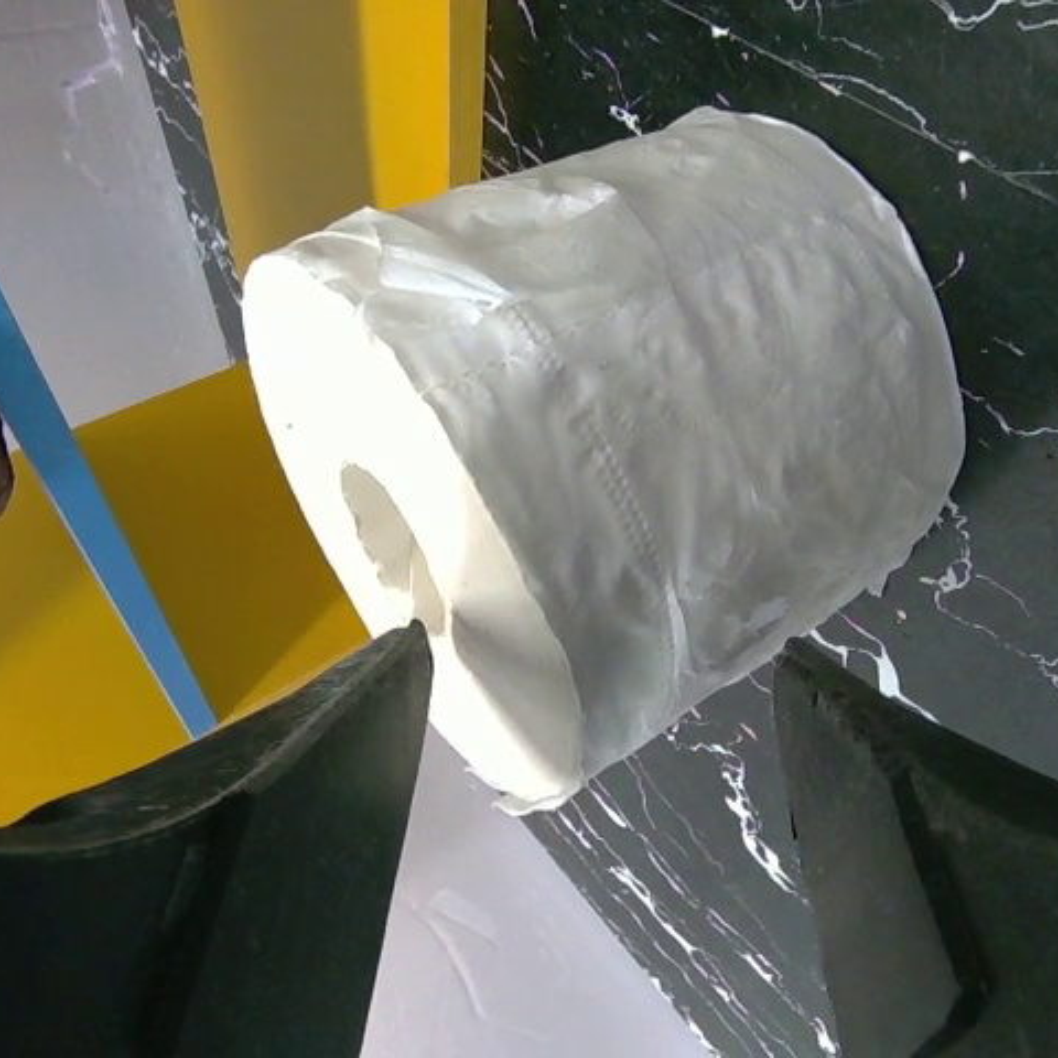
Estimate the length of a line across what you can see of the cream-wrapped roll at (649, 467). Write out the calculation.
Actual size ≈ 9.4 cm
Opposite edges: (513, 176), (745, 673)
Size in pixels = √((745 − 513)² + (673 − 176)²) = 548 px
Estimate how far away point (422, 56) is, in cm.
23.4
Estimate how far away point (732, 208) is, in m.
0.146
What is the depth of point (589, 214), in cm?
13.8
